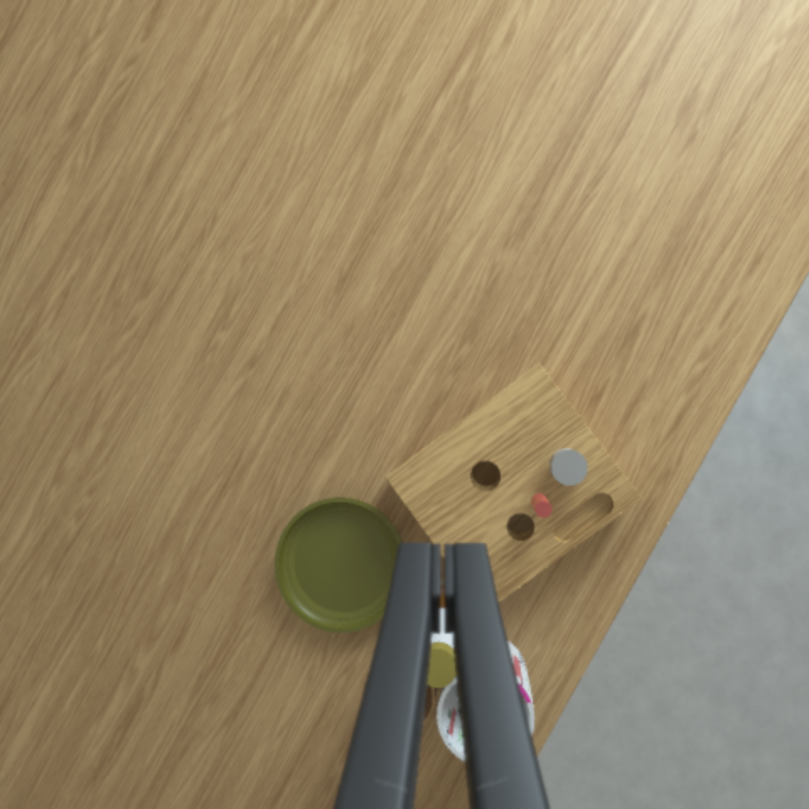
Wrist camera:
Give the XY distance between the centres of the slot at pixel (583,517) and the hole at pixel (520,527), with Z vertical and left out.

6.1 cm.

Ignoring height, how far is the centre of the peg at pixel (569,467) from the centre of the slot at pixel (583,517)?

5.2 cm.

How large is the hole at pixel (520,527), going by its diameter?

2.7 cm.

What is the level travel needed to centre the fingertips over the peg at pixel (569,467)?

8.4 cm.

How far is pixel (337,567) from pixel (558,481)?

25.2 cm.

